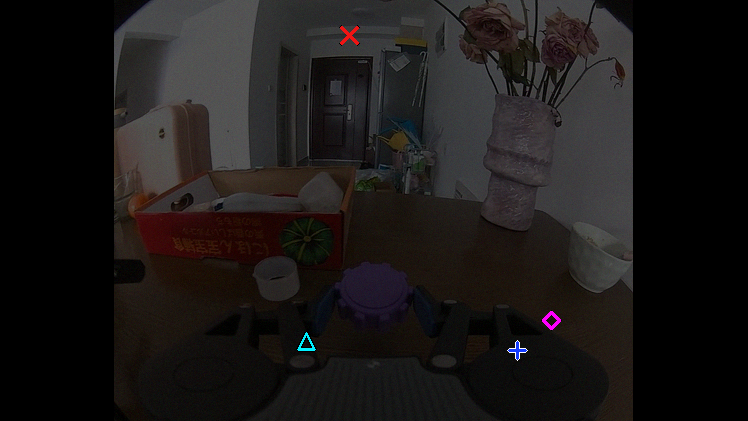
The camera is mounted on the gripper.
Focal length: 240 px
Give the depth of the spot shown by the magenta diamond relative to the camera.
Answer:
197 millimetres.
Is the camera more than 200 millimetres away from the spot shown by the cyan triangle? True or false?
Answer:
False.
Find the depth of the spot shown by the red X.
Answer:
3365 millimetres.
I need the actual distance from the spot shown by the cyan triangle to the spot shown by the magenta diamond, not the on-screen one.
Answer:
256 millimetres.
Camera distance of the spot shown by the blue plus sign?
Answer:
54 millimetres.
